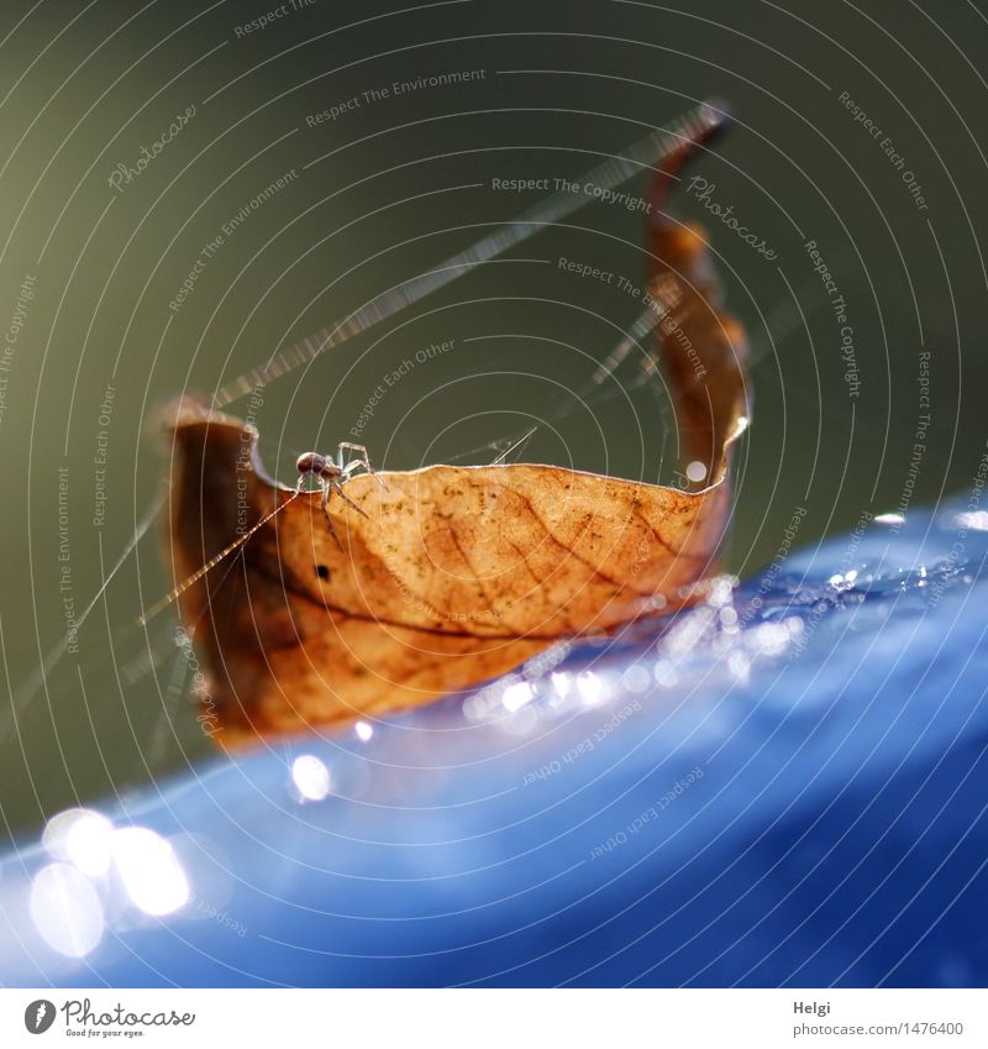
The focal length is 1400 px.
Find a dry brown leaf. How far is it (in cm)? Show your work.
Location: (446, 546)
Opposite edges: (199, 645), (742, 418)
Apparent size = √((742 - 199)² + (645 - 418)²) = 589 px
Actual size ≈ 3.7 cm
Depth = focal length × actual size / apparent size = 1400 × 3.7 / 589 = 8.8 cm
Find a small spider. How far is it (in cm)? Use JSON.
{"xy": [335, 477], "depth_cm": 9.0}
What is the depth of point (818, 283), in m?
0.094
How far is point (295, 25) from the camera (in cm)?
9.6
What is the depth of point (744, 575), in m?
0.091
